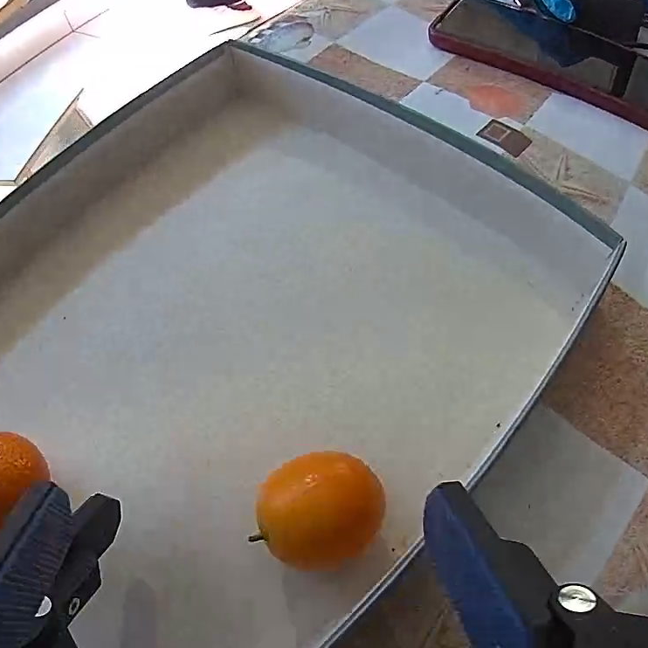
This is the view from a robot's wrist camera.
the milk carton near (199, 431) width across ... Not in the image.
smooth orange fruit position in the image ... (320, 510)
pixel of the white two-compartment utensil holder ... No white two-compartment utensil holder in view.
